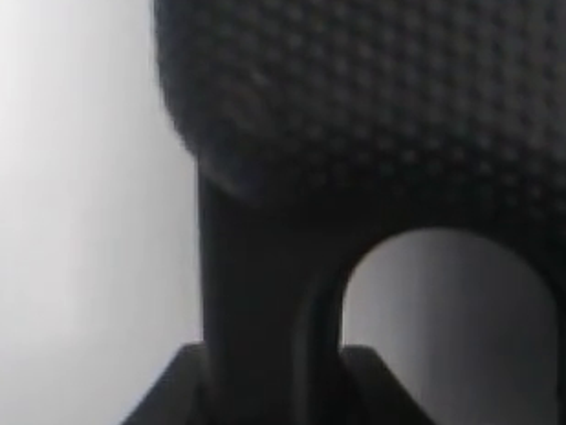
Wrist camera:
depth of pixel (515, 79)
7 centimetres
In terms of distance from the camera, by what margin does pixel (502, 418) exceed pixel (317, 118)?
7 centimetres
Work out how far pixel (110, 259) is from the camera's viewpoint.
15 centimetres
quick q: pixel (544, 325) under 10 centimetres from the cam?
No
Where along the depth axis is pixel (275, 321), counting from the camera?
9 centimetres
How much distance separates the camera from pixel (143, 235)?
15 centimetres
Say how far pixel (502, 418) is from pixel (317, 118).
8 centimetres
